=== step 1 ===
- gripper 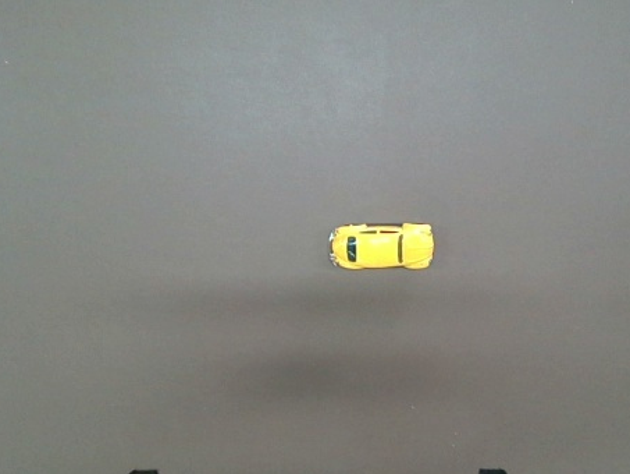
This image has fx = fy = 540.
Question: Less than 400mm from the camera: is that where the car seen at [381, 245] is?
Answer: No

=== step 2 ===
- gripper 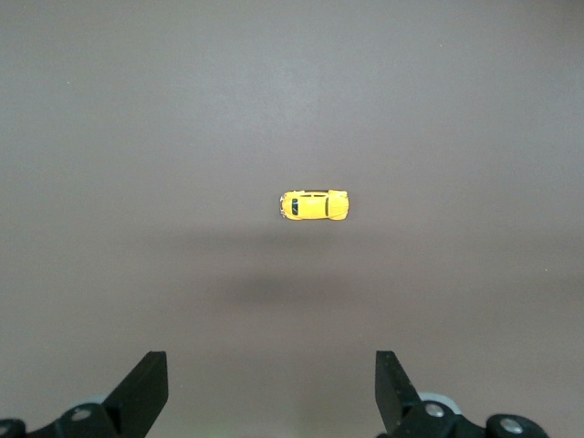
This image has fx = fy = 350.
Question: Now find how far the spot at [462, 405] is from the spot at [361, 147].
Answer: Close to 520mm.

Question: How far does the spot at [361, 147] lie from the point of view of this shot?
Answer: 563mm.

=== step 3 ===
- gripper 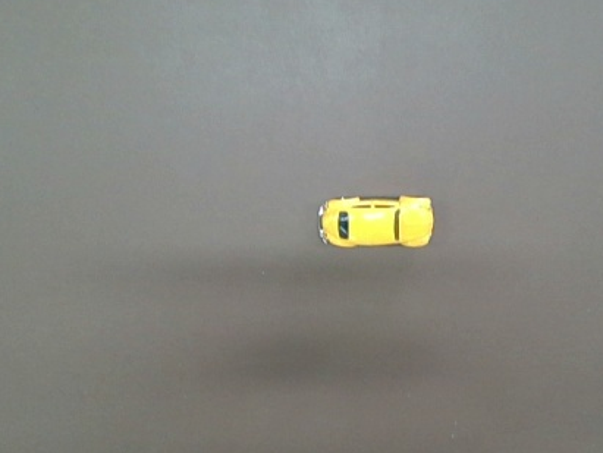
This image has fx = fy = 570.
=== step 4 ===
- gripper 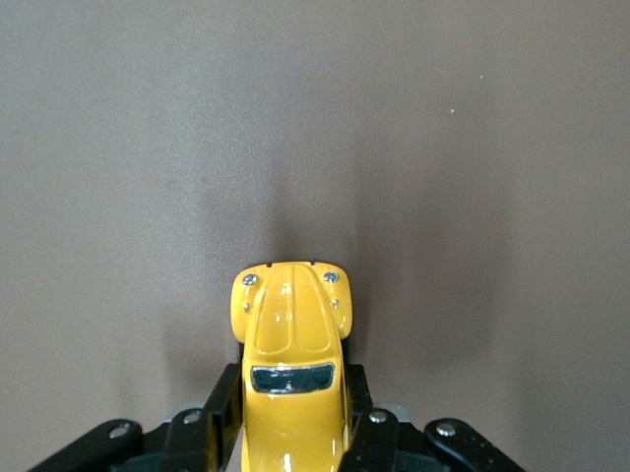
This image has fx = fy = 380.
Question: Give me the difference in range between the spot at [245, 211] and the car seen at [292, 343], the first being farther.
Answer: My estimate is 22mm.

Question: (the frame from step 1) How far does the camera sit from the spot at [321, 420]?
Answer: About 605mm from the camera.

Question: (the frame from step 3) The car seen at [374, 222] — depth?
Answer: Looks like 526mm.

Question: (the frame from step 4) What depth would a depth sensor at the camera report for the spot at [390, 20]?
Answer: Approximately 154mm.

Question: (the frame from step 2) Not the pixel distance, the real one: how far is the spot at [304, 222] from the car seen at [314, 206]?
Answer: 45mm

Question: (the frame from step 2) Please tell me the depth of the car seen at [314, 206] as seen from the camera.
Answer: 549mm from the camera.

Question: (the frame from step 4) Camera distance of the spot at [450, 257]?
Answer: Approximately 165mm.

